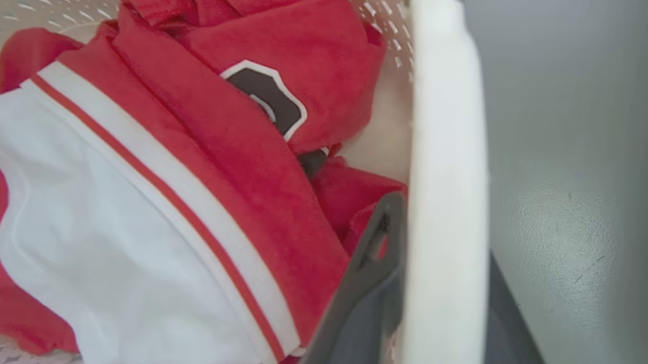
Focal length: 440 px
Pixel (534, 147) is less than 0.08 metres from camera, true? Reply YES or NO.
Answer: NO
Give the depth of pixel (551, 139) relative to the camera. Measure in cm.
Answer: About 18.9 centimetres.
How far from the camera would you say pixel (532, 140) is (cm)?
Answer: 19.2 centimetres or so.
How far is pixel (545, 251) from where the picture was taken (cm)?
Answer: Roughly 19.0 centimetres from the viewpoint.
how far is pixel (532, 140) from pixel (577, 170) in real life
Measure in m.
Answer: Straight line: 0.025 metres.
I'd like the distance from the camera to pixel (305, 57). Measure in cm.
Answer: The depth is 17.3 centimetres.
